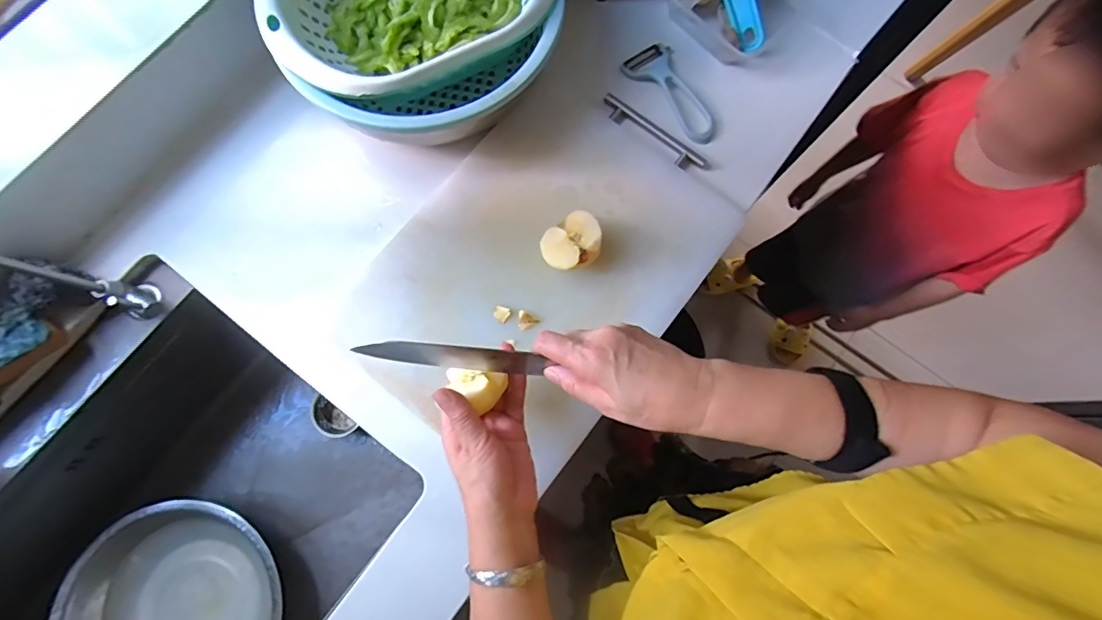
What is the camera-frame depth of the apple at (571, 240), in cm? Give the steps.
Edge pixels: (540, 241), (601, 240)
Real span across the view ≈ 6.6 cm
Span in pixels = √((601 − 540)² + (241 − 240)²) = 61 px
Focal length ≈ 490 px
Depth = focal length × real span ÷ span in pixels = 490 × 6.6 ÷ 61 = 53.0 cm
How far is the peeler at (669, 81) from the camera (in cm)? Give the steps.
Edge pixels: (633, 55), (714, 135)
Real span across the view ≈ 13.9 cm
Span in pixels = √((714 − 633)² + (135 − 55)²) = 114 px
Depth = focal length × real span ÷ span in pixels = 490 × 13.9 ÷ 114 = 59.7 cm
